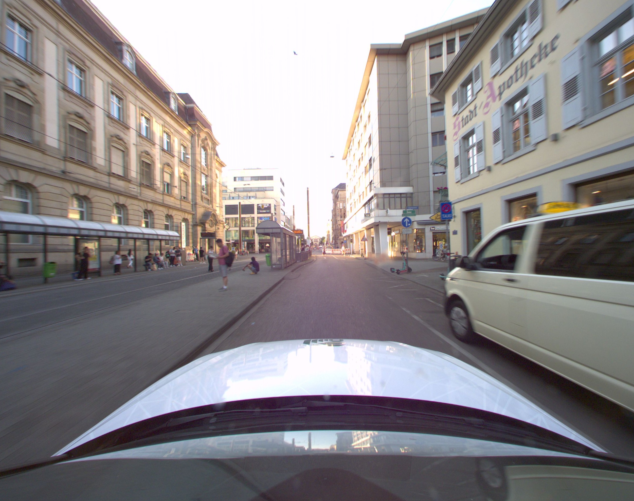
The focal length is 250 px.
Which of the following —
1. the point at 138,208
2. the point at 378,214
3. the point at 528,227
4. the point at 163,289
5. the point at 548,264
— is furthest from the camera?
the point at 378,214

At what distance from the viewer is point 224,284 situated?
821 cm

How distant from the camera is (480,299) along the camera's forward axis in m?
3.51

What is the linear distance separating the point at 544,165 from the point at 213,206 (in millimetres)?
38348

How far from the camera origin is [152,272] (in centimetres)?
1559

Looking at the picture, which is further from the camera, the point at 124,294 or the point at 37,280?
the point at 37,280

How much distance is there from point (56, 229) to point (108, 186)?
11.6m

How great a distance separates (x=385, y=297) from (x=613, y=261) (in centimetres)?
563

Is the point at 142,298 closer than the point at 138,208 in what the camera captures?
Yes

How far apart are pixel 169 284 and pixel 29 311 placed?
434 cm

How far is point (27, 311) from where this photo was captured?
6228mm

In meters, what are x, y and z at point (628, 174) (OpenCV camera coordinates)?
(7.55, -1.82, 5.83)

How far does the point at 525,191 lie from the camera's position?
8439 millimetres

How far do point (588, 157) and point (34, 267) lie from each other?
25196mm

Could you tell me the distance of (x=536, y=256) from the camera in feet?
8.99

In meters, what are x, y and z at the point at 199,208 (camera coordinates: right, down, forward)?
(-16.01, -5.68, 33.60)

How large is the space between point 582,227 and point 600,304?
76 cm

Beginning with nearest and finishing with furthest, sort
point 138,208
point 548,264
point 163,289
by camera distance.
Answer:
1. point 548,264
2. point 163,289
3. point 138,208

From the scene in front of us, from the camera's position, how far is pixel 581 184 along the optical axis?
6.89 meters

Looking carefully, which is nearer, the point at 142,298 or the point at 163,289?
the point at 142,298

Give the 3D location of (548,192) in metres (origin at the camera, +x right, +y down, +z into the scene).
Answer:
(7.26, -1.79, 7.58)

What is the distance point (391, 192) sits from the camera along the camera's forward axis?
1086 inches

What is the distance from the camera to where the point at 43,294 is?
877 centimetres
